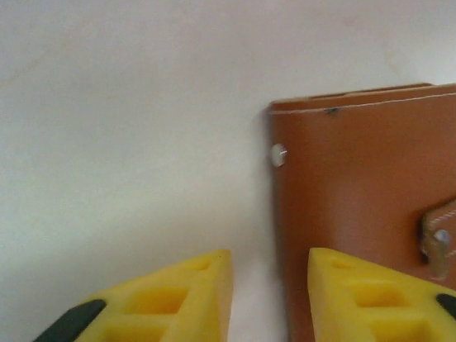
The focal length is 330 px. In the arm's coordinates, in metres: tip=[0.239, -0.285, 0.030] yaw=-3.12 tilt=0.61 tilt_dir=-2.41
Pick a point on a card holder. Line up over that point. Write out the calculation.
Card holder: pixel (372, 185)
Going straight down, the gripper lands at: (253, 250)
Gap right in the picture ≈ 0.031 m
Gap up in the picture ≈ 0.021 m
Picture right, in the arm's axes = (cos(yaw), sin(yaw)) = (cos(-3.12), sin(-3.12)) = (-1.000, -0.022)
Picture up, in the arm's axes = (-sin(yaw), cos(yaw)) = (0.022, -1.000)
Move = gap right × picture right + gap up × picture up = 0.031 × (-1.000, -0.022) + 0.021 × (0.022, -1.000) = (-0.031, -0.022) m
Target = tip + move = (0.239, -0.285) + (-0.031, -0.022) = (0.208, -0.307) m
Distance to move = √((-0.031)² + (-0.022)²) = 0.038 m
Lined up before the move (within 0.02 m)? 0.038 ≥ 0.02, so no
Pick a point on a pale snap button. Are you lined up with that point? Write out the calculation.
Pale snap button: pixel (278, 154)
Going straight down, the gripper lands at: (253, 250)
Gap right in the picture ≈ 0.003 m
Gap up in the picture ≈ 0.032 m
Picture right, in the arm's axes = (cos(yaw), sin(yaw)) = (cos(-3.12), sin(-3.12)) = (-1.000, -0.022)
Picture up, in the arm's axes = (-sin(yaw), cos(yaw)) = (0.022, -1.000)
Move = gap right × picture right + gap up × picture up = 0.003 × (-1.000, -0.022) + 0.032 × (0.022, -1.000) = (-0.002, -0.032) m
Target = tip + move = (0.239, -0.285) + (-0.002, -0.032) = (0.237, -0.317) m
Distance to move = √((-0.002)² + (-0.032)²) = 0.032 m
Lined up (within 0.02 m)? 0.032 ≥ 0.02, so no
